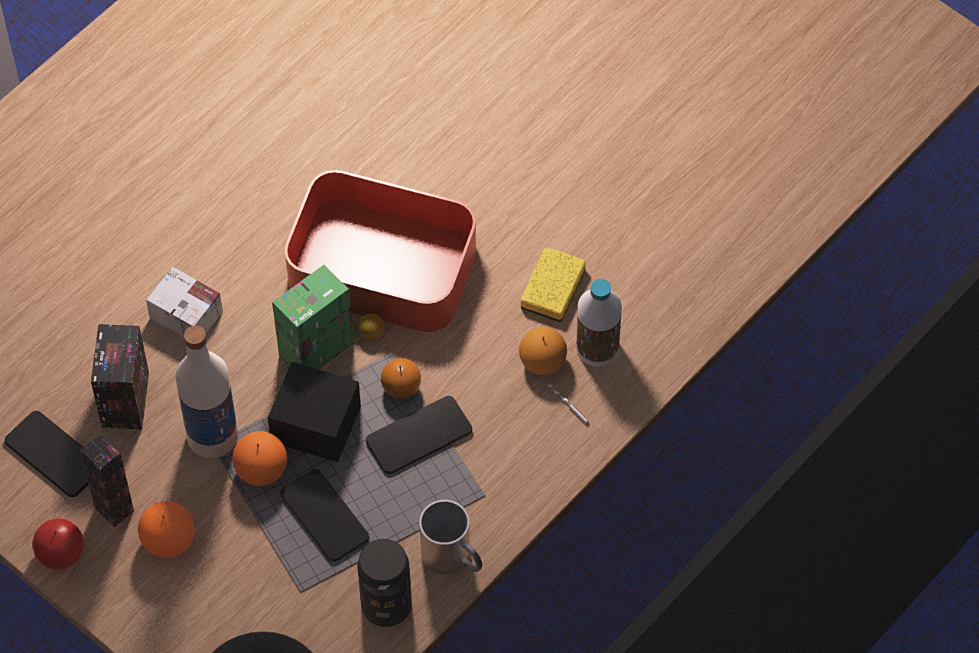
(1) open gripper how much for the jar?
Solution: approximately 0.07 m
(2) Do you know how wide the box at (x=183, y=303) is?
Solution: approximately 0.10 m
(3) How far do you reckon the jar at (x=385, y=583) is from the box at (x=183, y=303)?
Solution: approximately 0.60 m
